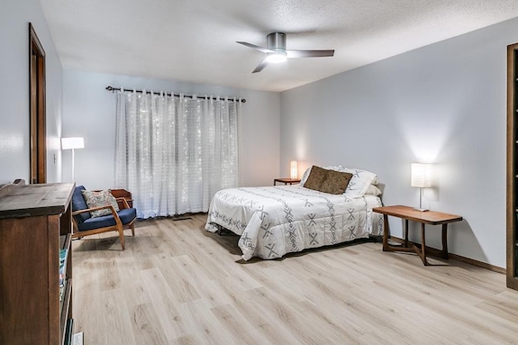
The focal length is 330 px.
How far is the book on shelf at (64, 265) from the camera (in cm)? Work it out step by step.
Endpoints: (64, 248), (62, 286)
Real size ~ 18.4 cm
Size in the image = sqrt((64 - 62)**2 + (286 - 248)**2) = 38 px
Distance = focal length * real size / size in the image = 330 * 18.4 / 38 = 159.8 cm
